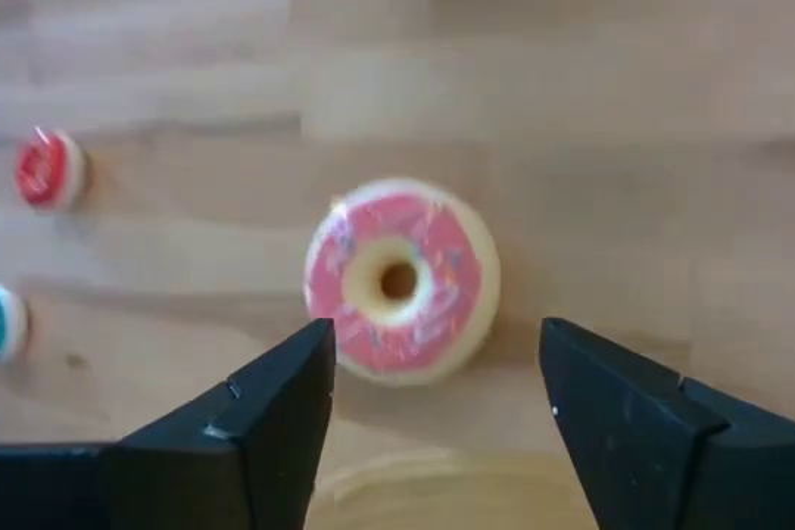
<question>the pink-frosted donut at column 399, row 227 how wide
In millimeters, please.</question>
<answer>~85 millimeters</answer>
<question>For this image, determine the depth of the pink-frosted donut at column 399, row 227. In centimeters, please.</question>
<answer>~20.2 centimeters</answer>
